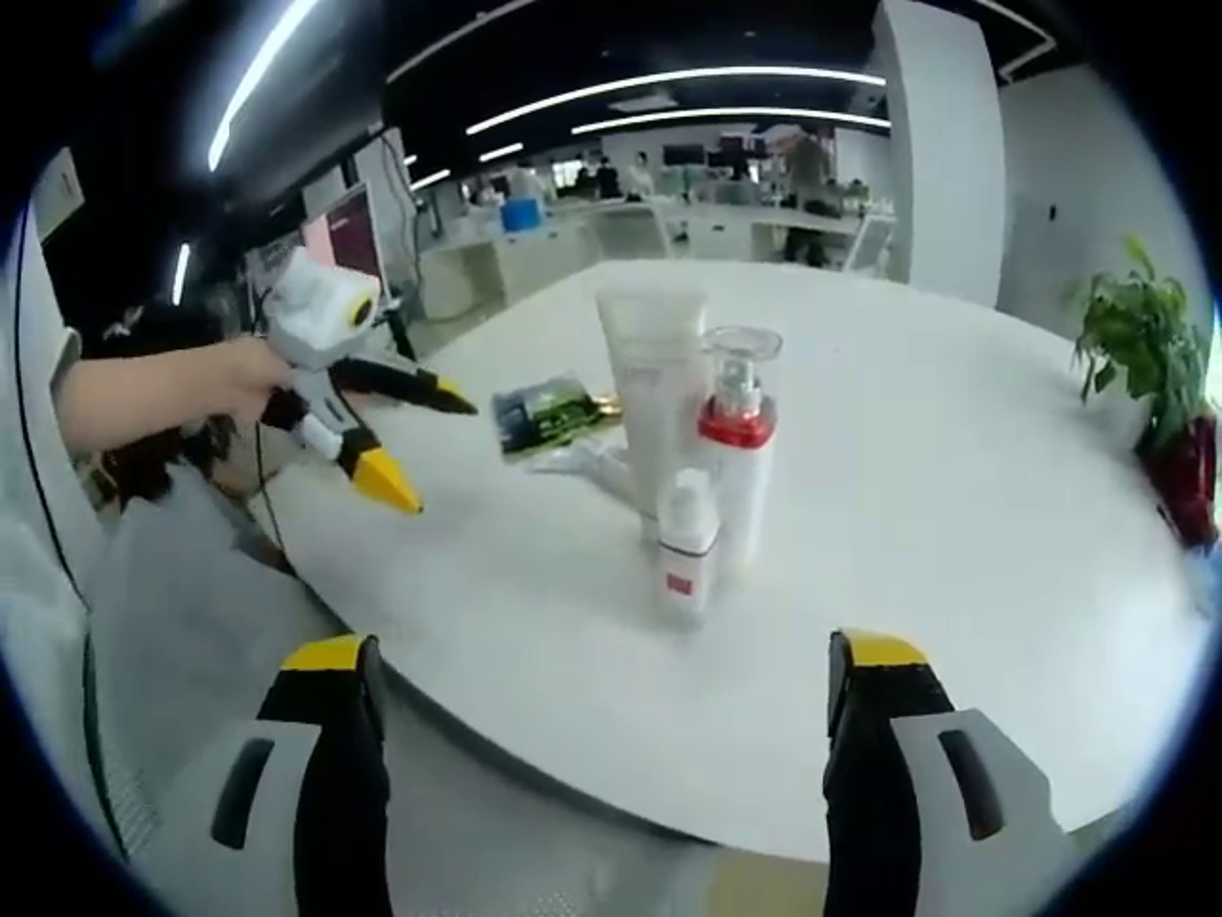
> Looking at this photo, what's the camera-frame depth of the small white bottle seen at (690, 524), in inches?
7.4 inches.
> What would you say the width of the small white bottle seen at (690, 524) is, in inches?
1.1 inches.
